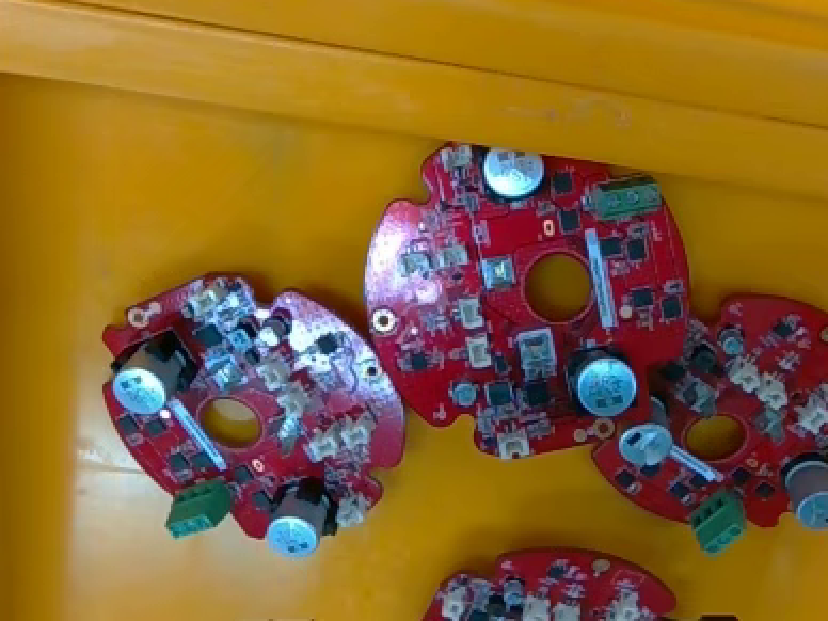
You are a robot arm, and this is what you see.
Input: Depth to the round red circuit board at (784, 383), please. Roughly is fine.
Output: 25 cm
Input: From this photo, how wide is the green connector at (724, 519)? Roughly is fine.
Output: 2 cm
